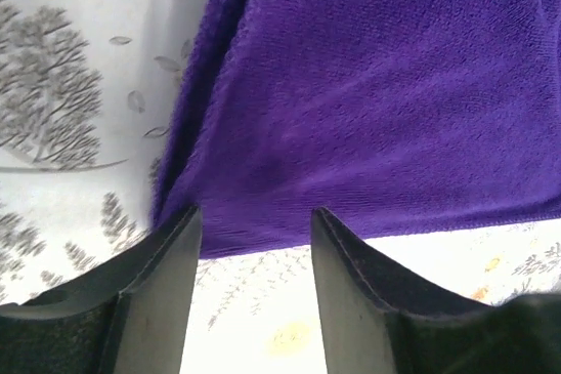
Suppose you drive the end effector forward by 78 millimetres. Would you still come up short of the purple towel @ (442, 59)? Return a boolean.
false

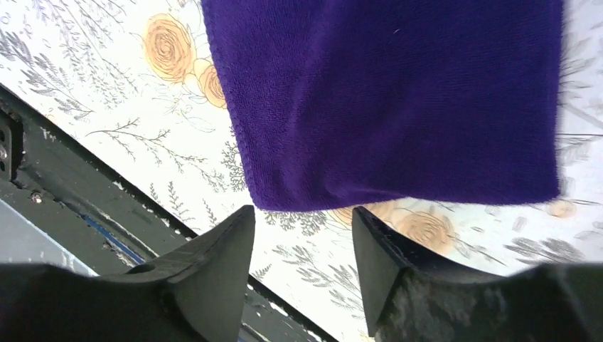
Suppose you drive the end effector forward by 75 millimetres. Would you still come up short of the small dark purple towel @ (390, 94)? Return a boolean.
false

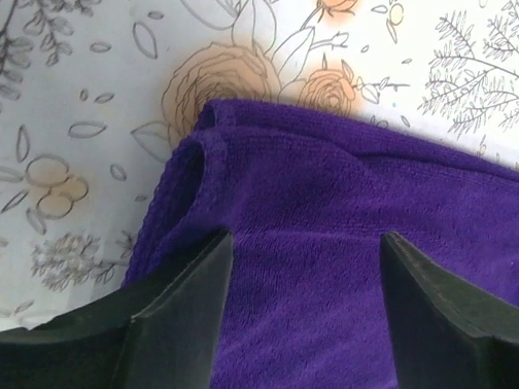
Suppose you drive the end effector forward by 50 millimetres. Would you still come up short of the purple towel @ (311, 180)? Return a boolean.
false

